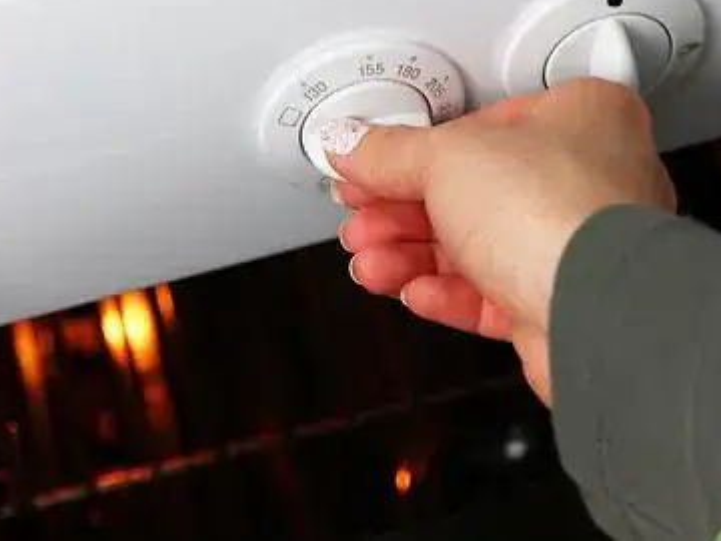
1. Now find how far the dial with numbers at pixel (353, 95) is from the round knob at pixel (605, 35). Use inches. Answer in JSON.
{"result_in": 3.4}
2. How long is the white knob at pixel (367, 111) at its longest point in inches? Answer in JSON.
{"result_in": 1.7}
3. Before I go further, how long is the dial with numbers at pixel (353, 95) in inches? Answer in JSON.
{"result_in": 2.7}
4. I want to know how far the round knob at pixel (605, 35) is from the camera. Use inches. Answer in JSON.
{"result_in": 29.0}
